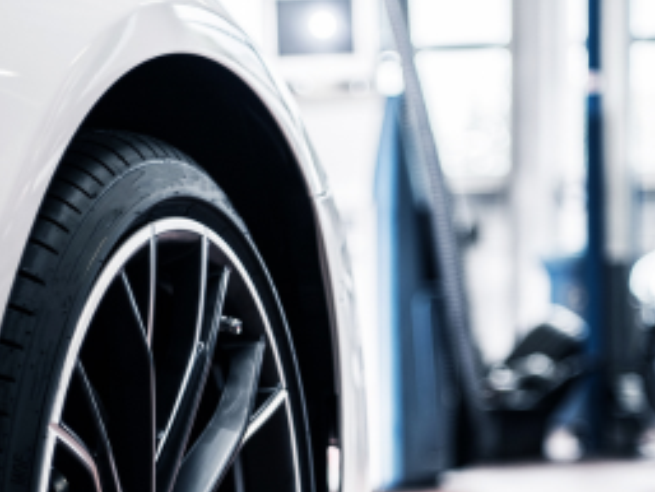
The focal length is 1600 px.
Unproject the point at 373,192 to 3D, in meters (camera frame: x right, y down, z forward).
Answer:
(0.20, -0.24, 7.11)

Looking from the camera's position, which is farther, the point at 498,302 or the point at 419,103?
the point at 498,302

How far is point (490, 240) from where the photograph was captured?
16.4 m

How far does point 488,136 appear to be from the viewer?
656 inches

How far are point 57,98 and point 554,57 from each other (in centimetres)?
1440

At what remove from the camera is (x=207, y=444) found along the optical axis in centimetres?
180

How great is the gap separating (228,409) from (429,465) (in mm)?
5789

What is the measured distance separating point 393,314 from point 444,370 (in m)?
0.81

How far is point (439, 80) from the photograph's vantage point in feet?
53.9

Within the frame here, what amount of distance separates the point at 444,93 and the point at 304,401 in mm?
14557

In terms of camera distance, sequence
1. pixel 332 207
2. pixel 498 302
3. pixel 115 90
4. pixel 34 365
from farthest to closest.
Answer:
pixel 498 302 > pixel 332 207 > pixel 115 90 > pixel 34 365

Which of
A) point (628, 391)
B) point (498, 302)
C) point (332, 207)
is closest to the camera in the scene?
point (332, 207)

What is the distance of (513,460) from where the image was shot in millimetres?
9003

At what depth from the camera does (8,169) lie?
4.38 ft

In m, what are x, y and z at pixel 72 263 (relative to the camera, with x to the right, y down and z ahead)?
(-0.23, 0.02, 1.45)

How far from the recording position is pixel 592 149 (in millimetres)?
9441

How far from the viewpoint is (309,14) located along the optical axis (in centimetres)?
747

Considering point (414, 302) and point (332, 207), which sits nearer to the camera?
point (332, 207)

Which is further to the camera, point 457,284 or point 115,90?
point 457,284

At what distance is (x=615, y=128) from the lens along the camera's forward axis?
14813mm

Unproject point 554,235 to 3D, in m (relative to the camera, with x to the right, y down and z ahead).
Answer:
(2.19, -0.10, 15.41)

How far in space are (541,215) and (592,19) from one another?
6.23 m

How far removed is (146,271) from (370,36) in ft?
19.2
